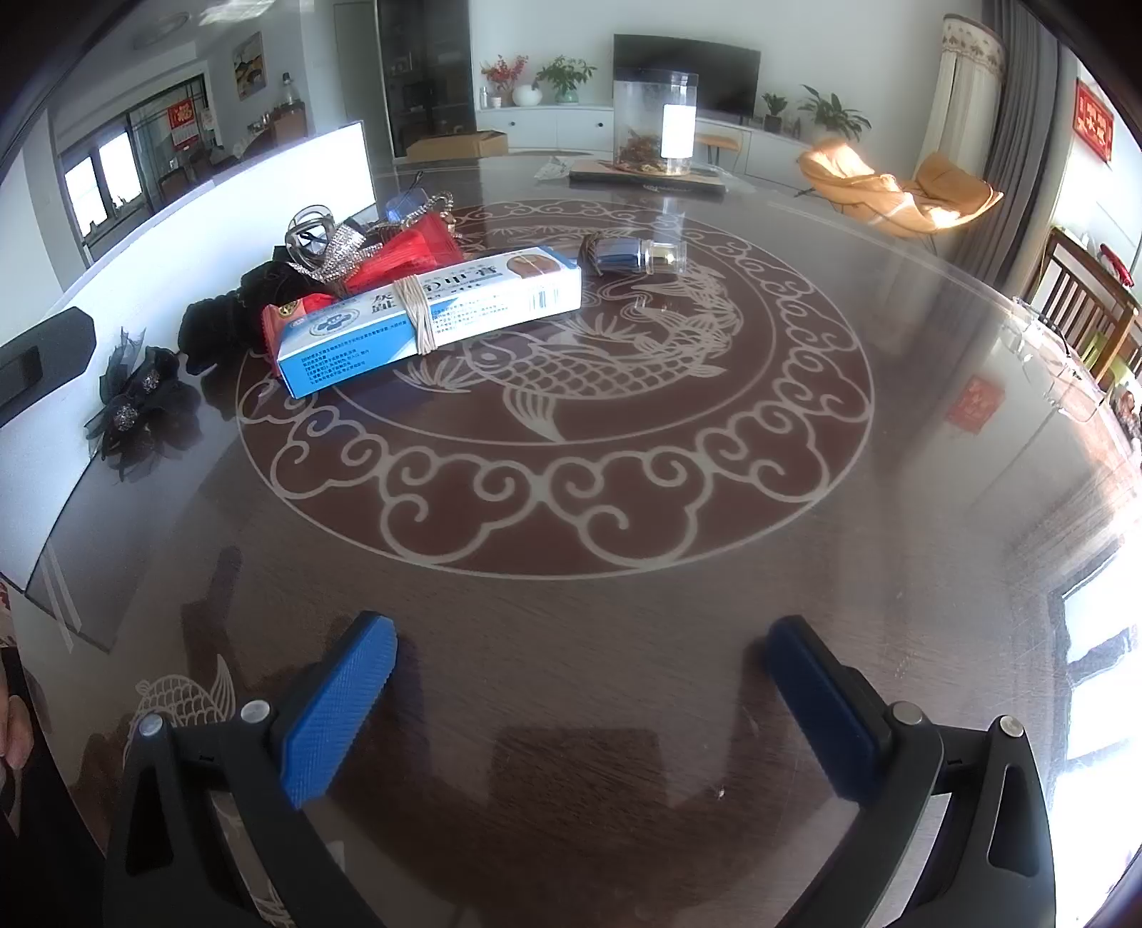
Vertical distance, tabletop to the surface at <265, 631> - 0.0 inches
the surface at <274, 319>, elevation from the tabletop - 1.0 inches
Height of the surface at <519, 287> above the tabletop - 0.9 inches
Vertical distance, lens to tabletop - 4.6 inches
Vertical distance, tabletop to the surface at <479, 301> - 0.8 inches
